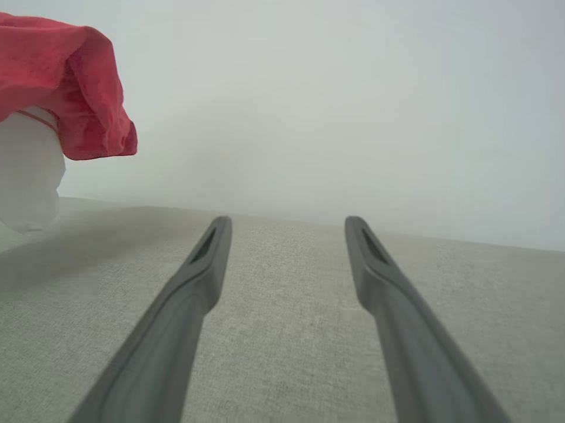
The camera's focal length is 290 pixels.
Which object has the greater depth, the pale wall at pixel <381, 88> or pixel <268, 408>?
the pale wall at pixel <381, 88>
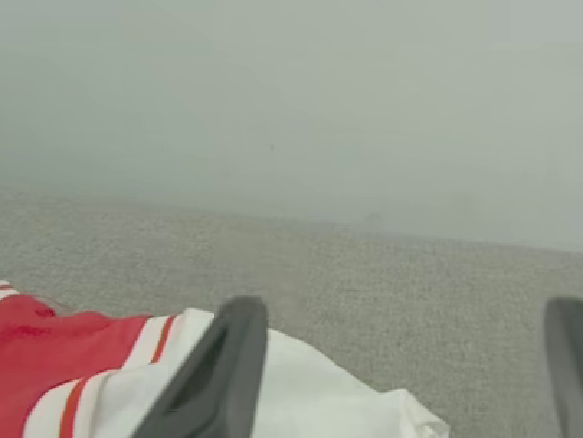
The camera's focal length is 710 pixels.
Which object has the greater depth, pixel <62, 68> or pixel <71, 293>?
pixel <62, 68>
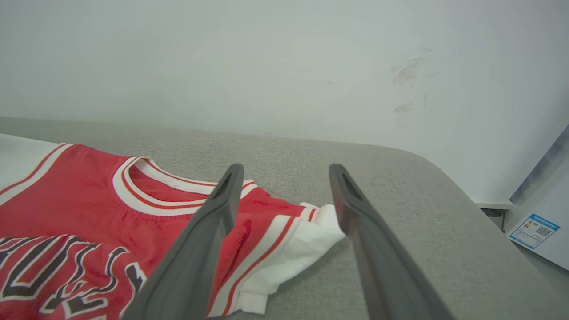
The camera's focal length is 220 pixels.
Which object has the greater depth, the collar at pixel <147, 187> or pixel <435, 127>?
pixel <435, 127>
